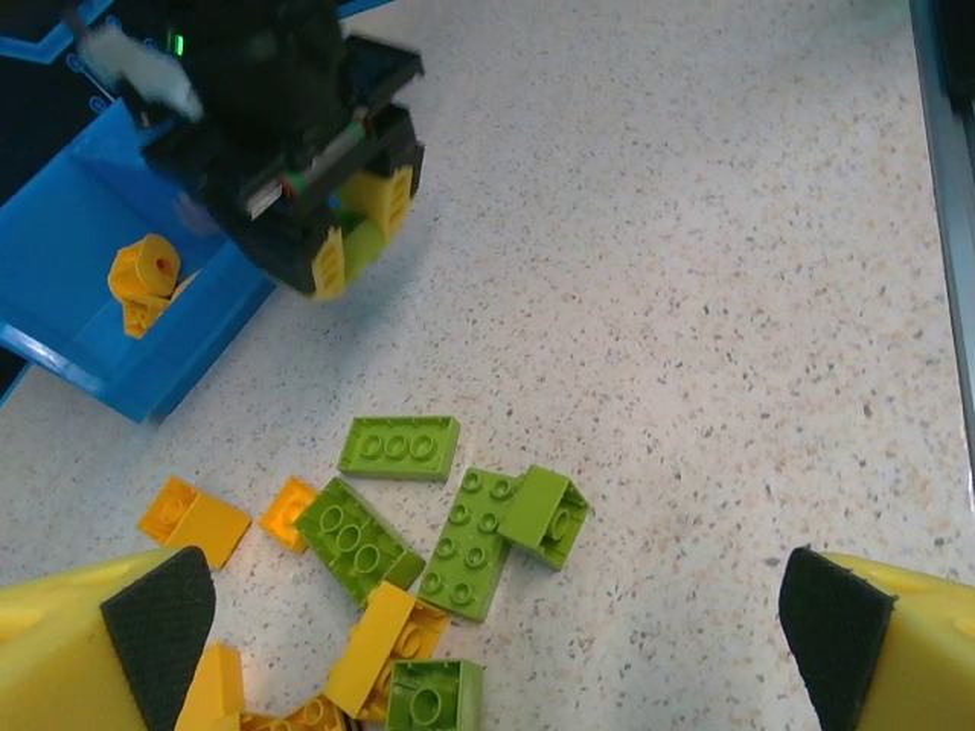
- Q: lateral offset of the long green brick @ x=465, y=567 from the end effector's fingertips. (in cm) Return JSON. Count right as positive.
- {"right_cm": -1.3}
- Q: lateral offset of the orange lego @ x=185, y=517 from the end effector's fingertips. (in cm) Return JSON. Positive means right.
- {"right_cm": -15.8}
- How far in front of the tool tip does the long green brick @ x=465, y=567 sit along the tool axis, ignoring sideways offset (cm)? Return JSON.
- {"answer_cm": 12.3}
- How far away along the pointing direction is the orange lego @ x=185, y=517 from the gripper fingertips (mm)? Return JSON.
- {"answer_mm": 161}
